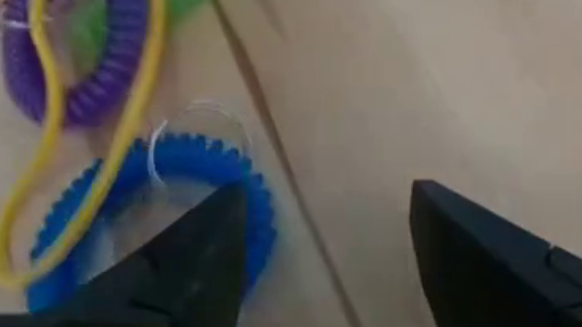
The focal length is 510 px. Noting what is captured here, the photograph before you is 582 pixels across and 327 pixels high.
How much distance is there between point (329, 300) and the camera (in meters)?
0.113

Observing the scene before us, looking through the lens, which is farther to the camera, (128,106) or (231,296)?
(128,106)

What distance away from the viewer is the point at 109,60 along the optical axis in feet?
0.414

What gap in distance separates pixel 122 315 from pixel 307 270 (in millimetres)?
62

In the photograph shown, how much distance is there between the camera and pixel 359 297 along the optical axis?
0.113 meters

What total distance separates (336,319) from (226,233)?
4.1 centimetres

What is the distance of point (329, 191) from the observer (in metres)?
0.122

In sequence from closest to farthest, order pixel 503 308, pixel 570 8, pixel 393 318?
pixel 503 308
pixel 393 318
pixel 570 8

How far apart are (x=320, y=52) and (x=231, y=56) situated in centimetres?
2.4

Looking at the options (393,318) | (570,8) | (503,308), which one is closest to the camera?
(503,308)

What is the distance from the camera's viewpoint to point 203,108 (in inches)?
5.25

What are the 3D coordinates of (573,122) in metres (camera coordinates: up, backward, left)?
(0.010, -0.120, -0.066)

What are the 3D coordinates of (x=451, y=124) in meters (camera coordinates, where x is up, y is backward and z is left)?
(0.010, -0.124, -0.039)

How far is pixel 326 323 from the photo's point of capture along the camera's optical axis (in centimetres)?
11.2

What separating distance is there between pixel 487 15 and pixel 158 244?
0.104 m

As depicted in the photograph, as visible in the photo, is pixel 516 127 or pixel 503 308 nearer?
pixel 503 308

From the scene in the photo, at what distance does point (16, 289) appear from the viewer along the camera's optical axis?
0.122 m

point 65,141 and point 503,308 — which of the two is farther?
point 65,141

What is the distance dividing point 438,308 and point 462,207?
0.019 m

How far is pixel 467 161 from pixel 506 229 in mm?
39

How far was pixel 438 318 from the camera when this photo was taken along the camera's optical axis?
97mm

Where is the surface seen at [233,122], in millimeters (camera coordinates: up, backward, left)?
(11, -131, 15)

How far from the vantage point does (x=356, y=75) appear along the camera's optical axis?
131 mm
